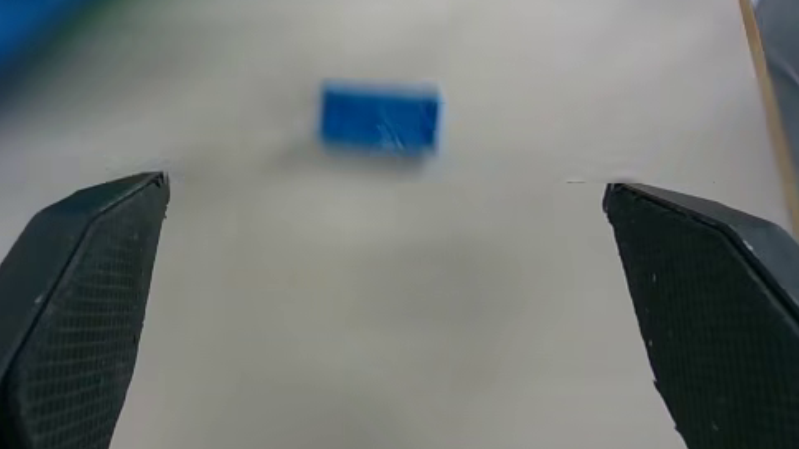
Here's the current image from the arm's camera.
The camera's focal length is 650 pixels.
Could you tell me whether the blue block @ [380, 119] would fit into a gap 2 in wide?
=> yes
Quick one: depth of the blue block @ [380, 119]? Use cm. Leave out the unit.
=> 18.2
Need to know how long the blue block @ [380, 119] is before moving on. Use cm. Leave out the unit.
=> 3.3
